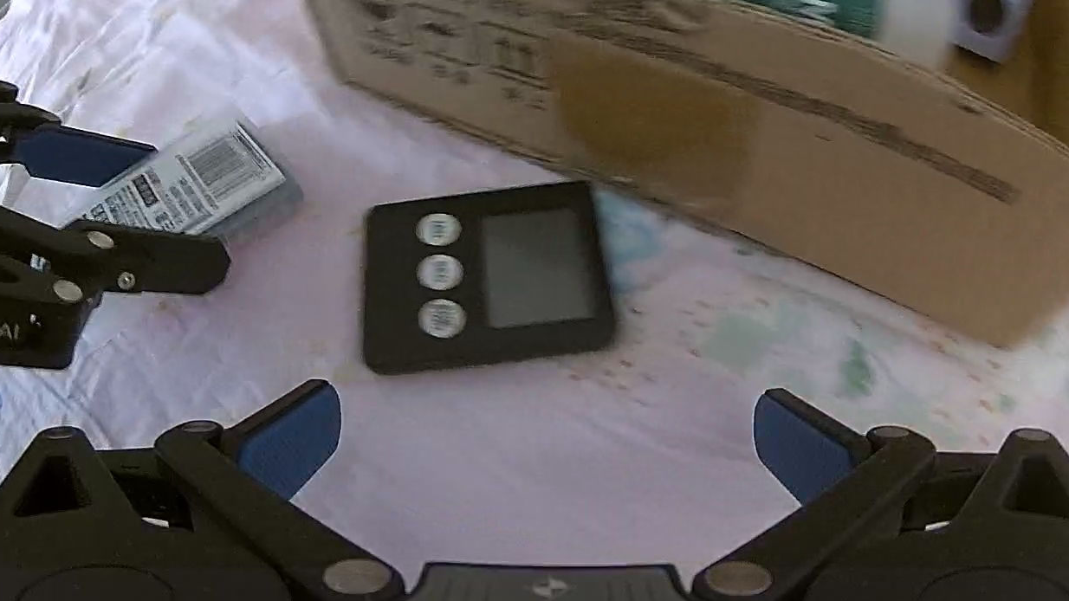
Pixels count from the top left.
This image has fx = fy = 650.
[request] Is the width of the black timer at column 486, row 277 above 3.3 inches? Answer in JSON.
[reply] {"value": false}
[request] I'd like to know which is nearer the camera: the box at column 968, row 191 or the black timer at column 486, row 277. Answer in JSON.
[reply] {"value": "box"}
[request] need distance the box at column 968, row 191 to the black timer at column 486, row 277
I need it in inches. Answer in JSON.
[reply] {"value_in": 4.8}
